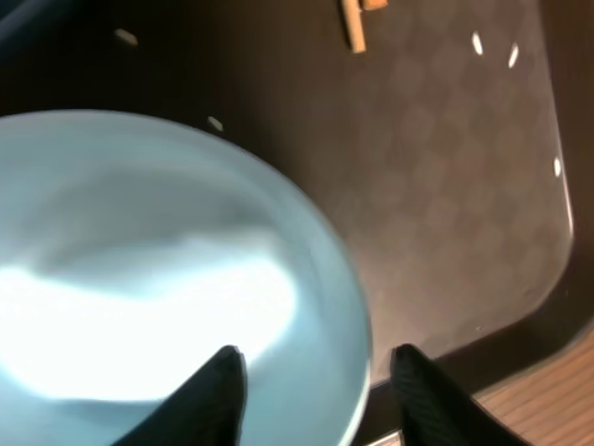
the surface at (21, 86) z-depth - 0.118 meters
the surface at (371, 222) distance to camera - 0.145 meters
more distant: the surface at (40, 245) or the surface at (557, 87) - the surface at (557, 87)
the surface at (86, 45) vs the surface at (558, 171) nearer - the surface at (86, 45)
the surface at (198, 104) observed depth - 0.127 meters
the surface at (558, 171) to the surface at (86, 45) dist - 0.172 meters
